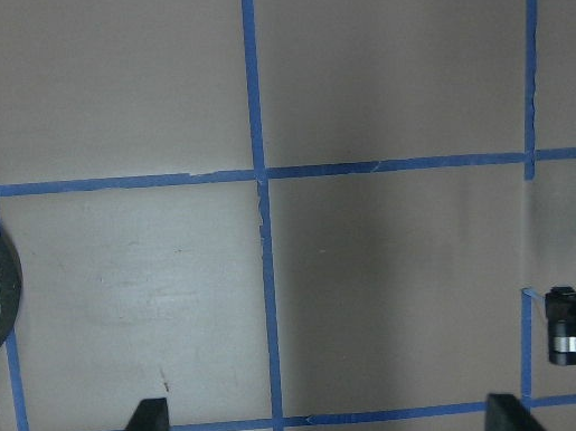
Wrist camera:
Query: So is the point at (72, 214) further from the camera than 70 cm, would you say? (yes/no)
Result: no
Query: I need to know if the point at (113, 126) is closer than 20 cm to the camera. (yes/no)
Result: no
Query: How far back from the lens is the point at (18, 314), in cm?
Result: Somewhere near 46.9 cm.
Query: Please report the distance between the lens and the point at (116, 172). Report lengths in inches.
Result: Close to 17.9 in.
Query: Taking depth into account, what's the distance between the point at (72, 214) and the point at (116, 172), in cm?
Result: Estimated: 5.6 cm.
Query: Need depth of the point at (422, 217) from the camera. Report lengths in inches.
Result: Around 18.5 in.
